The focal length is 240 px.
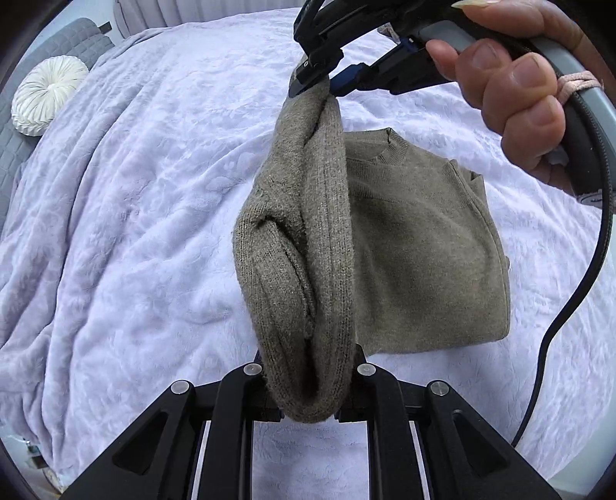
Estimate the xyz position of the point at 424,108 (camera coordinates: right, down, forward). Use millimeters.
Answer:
(239, -320, 376)

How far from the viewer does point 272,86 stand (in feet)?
1.314

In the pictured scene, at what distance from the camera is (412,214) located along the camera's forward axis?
10.90 inches

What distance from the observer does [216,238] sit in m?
0.308

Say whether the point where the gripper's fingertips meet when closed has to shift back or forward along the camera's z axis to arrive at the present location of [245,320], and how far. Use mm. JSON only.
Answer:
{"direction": "forward", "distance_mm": 139}

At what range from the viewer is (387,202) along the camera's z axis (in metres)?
0.282

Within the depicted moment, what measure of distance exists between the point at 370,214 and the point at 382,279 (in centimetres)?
8.1

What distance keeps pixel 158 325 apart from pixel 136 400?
0.422ft

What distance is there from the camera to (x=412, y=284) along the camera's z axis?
250mm

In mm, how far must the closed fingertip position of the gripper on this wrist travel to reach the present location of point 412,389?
73

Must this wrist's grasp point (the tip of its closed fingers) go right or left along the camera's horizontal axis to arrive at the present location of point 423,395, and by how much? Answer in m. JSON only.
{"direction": "right", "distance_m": 0.038}

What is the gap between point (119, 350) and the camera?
9.99 inches

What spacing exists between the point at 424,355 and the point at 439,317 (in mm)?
48

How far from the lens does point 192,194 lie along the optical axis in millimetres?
326

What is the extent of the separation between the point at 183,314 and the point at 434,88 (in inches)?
26.82

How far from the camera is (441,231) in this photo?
26.9cm

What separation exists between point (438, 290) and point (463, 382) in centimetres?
12.7

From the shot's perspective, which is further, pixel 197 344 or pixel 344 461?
pixel 197 344

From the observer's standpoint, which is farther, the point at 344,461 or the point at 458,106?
the point at 458,106

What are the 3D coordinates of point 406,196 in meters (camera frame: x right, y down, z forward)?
(0.129, -0.087, 0.289)

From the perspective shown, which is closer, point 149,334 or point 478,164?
point 149,334

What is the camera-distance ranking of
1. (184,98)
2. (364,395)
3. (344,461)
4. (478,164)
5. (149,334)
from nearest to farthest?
(364,395)
(344,461)
(149,334)
(478,164)
(184,98)

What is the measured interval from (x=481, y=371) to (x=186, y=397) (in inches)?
12.67

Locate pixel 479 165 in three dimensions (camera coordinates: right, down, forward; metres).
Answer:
(0.314, -0.179, 0.331)

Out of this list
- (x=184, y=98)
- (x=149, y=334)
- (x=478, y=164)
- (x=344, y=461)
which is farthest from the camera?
(x=184, y=98)

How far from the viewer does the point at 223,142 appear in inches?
13.86

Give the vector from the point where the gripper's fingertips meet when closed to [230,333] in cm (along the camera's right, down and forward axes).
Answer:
(-9.5, 5.2, 13.7)
